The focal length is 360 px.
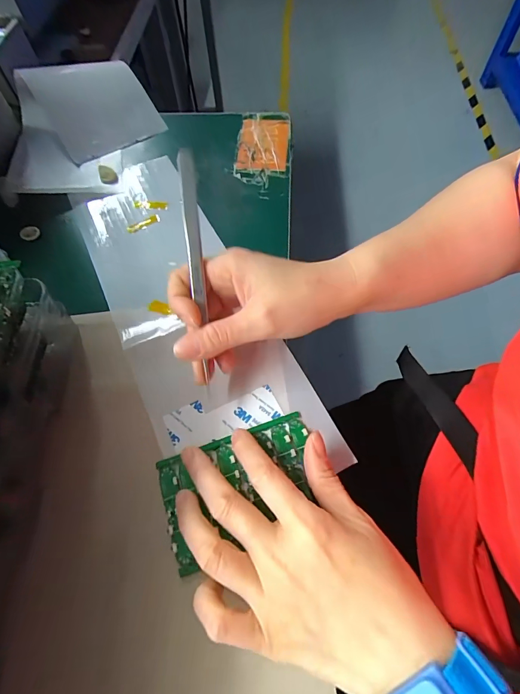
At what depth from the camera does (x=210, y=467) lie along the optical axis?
217mm

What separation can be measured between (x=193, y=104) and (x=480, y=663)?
1.174m

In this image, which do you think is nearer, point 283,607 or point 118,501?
point 283,607

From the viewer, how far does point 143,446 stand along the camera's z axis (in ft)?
0.884

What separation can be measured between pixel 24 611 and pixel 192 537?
11.5 centimetres

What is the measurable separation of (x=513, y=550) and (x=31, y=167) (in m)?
0.569

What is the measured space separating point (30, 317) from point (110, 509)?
16.0 centimetres

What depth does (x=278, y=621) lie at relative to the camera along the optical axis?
168mm

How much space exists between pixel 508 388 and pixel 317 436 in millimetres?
127

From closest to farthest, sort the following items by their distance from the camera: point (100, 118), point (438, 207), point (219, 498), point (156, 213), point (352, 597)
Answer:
point (352, 597), point (219, 498), point (438, 207), point (156, 213), point (100, 118)

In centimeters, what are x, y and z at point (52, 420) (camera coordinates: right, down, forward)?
(-14.4, 5.1, 24.7)

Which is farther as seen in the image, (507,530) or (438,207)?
(438,207)

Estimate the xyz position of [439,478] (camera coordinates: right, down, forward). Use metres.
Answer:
(0.161, 0.118, 0.320)

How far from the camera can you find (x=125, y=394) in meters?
0.270

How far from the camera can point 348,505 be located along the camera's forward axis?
201mm

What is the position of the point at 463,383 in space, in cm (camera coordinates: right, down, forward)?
(23.6, 4.2, 41.2)

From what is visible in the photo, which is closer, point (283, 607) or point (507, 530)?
point (283, 607)

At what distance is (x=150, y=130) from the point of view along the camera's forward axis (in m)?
0.417

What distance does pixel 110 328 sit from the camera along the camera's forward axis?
11.39 inches

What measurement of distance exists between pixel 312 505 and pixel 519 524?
0.137 m

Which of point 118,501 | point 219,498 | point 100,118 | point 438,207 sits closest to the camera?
point 219,498

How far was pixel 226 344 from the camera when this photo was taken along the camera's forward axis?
0.711ft

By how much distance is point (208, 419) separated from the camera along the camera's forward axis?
0.821ft
